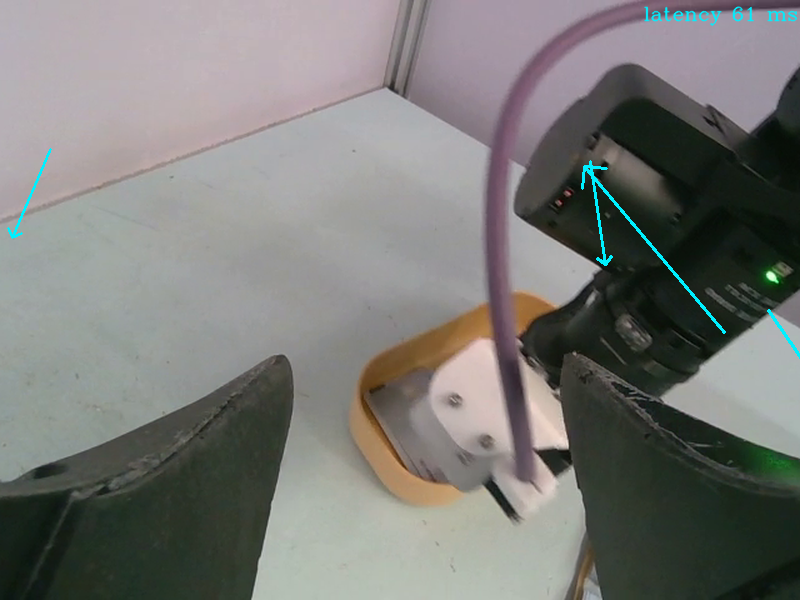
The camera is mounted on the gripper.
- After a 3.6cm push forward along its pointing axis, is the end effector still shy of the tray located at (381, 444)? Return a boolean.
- true
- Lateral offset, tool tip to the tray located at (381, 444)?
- 2.9cm to the left
